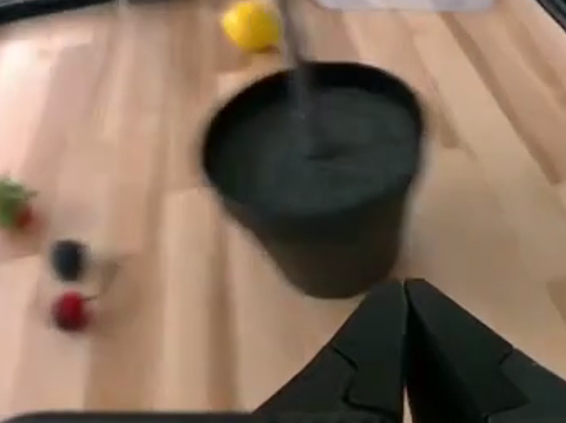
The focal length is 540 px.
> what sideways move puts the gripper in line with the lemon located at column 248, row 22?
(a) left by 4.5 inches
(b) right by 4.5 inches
a
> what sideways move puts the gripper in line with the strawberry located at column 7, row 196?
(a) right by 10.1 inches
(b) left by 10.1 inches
b
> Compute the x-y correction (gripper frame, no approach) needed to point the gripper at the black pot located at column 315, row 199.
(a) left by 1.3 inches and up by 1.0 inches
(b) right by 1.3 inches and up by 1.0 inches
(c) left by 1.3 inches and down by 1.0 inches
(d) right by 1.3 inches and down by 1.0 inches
c
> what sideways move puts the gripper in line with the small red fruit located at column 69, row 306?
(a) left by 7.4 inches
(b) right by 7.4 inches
a
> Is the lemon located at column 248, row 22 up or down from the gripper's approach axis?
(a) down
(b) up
b
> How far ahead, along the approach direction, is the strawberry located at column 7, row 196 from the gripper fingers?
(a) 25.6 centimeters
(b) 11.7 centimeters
a
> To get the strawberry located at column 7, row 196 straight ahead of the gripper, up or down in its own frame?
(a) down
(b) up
a
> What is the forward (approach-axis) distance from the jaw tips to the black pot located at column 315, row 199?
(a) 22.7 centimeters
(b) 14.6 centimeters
b
